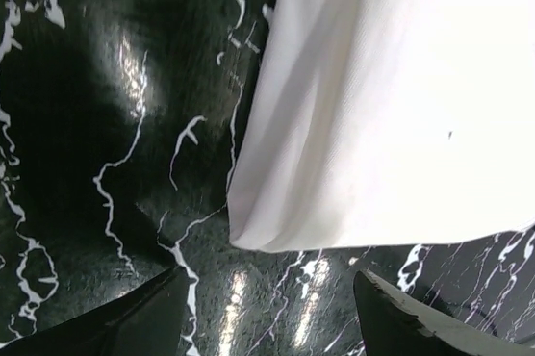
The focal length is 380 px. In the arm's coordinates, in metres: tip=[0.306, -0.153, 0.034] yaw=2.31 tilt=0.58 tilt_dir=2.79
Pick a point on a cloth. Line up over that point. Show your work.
Cloth: at (414, 120)
Spot straight below the gripper: (242, 247)
Offset right in the picture ~ 0.050 m
Offset up in the picture ~ 0.060 m
Picture right, in the arm's axes = (cos(yaw), sin(yaw)) = (cos(2.31), sin(2.31)) = (-0.674, 0.739)
Picture up, in the arm's axes = (-sin(yaw), cos(yaw)) = (-0.739, -0.674)
Move = offset right * picture right + offset up * picture up = 0.050 * (-0.674, 0.739) + 0.060 * (-0.739, -0.674) = (-0.078, -0.003) m
New position = tip + move = (0.306, -0.153) + (-0.078, -0.003) = (0.228, -0.156) m
Length of the move = sqrt((-0.078)**2 + (-0.003)**2) = 0.078 m
Lined up before moving (within 0.02 m)? 0.078 >= 0.02, so no
